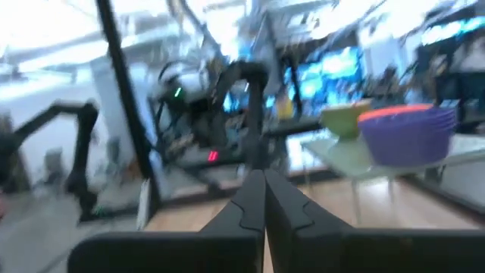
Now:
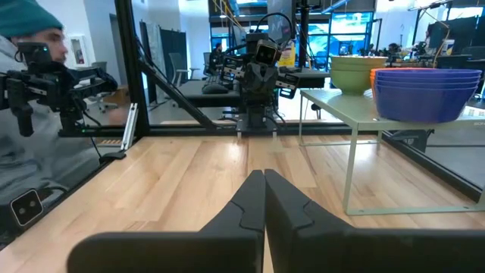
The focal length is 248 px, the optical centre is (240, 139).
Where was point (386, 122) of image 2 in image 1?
[379, 170]
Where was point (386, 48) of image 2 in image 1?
[380, 76]
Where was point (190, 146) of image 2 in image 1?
[204, 214]
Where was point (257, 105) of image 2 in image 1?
[260, 161]
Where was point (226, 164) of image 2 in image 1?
hidden
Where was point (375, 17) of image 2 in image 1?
[361, 51]
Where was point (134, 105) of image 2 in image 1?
[146, 180]
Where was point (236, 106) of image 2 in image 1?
[244, 163]
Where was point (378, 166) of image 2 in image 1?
[392, 205]
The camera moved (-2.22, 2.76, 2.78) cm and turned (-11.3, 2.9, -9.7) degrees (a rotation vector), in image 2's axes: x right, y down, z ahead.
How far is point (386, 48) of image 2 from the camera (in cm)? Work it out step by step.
Same point in image 1: (380, 76)
Lens distortion: small
Corrected for the turn = (380, 76) rotated by (11.3, -2.9, 9.7) degrees = (385, 49)
Disparity in x = 385 − 386 = -1 px, too small to triangulate
Depth by eye ≈ 381.0 cm
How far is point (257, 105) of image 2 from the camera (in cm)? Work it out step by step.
Same point in image 1: (260, 161)
Lens distortion: small
Corrected for the turn = (260, 161) rotated by (11.3, -2.9, 9.7) degrees = (248, 114)
Disparity in x = 248 − 257 = -9 px, too small to triangulate
Depth by eye ≈ 74.8 cm
